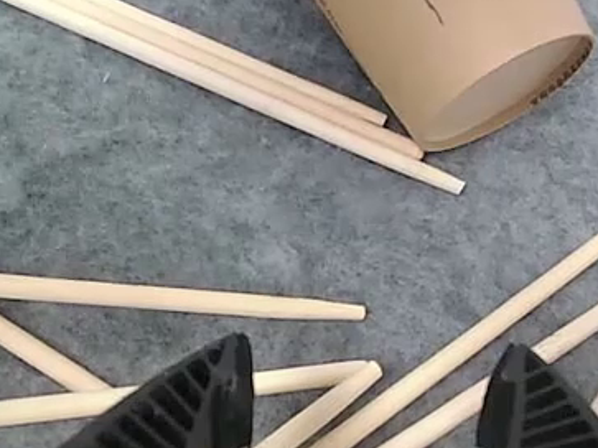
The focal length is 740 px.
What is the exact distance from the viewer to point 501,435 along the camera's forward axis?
11.8 cm

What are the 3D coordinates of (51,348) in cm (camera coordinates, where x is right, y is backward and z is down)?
(-5.7, -17.3, 2.9)

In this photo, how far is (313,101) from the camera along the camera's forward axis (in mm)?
217

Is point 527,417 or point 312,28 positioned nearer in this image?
point 527,417

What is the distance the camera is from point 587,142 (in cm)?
22.4

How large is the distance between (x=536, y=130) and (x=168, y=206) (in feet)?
0.366

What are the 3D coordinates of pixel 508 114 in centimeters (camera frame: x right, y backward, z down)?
(6.0, -21.1, -3.1)

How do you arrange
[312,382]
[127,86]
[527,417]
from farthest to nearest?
[127,86], [312,382], [527,417]

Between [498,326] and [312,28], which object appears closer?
[498,326]

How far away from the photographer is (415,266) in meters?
0.197

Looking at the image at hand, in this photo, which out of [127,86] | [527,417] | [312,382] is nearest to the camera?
[527,417]

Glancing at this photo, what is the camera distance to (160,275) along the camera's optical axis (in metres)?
0.188

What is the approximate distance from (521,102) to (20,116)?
0.140 m

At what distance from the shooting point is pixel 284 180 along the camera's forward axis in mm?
206

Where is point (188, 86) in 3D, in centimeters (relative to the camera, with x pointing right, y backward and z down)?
(-3.2, -21.9, -4.0)

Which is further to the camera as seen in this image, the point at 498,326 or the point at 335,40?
the point at 335,40

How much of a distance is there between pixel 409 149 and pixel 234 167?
0.163ft

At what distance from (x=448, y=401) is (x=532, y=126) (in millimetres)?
92

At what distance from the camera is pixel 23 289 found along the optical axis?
0.178 metres

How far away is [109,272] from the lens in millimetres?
187

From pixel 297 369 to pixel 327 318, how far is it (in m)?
0.017

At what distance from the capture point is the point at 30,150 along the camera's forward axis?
0.202 meters

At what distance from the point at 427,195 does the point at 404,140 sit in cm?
1.7
